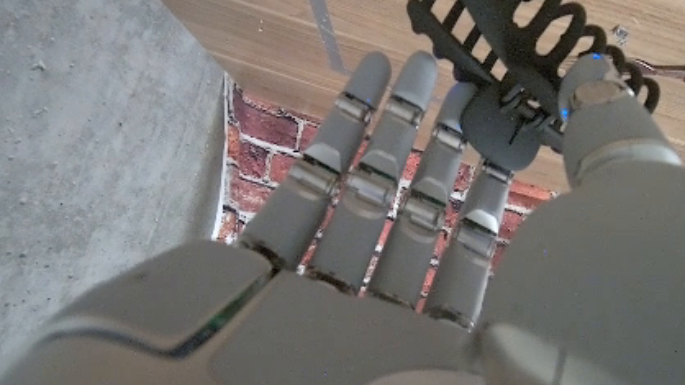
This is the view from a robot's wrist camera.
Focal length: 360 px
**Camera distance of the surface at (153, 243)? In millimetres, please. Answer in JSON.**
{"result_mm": 627}

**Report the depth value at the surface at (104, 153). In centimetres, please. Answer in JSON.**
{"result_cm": 49.7}

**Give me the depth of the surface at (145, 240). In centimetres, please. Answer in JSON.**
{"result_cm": 60.4}

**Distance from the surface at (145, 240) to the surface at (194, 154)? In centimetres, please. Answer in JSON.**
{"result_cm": 14.5}

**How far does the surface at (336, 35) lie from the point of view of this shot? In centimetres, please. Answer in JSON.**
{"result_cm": 43.0}

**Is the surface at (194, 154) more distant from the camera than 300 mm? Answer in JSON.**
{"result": true}

